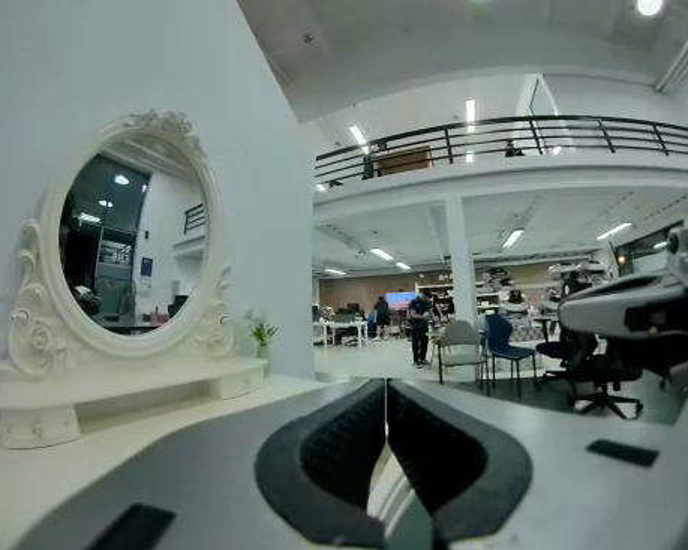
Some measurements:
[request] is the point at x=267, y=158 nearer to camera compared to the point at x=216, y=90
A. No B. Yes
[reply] A.
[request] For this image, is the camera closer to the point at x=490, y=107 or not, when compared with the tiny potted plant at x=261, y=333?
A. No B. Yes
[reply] A.
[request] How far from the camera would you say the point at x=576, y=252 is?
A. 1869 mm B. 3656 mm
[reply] B.
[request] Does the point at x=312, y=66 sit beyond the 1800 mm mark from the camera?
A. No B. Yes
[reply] B.
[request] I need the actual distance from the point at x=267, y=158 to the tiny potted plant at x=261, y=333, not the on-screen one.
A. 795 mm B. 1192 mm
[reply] A.
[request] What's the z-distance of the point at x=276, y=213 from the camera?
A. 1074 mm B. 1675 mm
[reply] A.
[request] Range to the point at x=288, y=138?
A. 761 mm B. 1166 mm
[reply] B.
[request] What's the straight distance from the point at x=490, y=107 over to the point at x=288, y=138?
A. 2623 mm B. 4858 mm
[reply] B.
